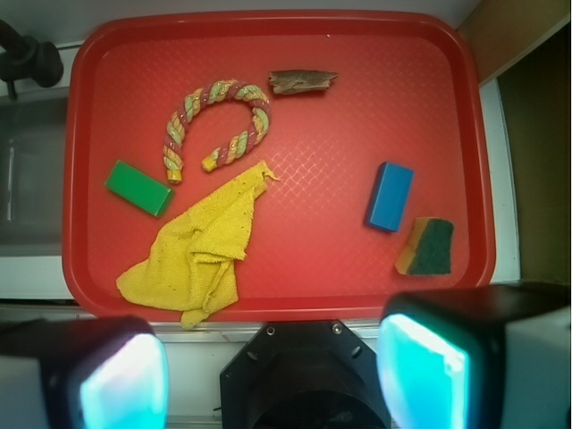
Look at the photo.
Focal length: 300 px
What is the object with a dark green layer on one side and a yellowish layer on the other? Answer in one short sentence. It is a kitchen sponge with a scouring side.
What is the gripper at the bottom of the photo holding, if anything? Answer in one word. Nothing
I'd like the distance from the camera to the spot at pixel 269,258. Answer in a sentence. That's 11.4 inches.
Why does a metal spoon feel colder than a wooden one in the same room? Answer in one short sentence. Metal conducts heat away from your hand faster than wood does.
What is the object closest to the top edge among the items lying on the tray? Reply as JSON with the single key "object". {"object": "piece of brown wood or bark"}
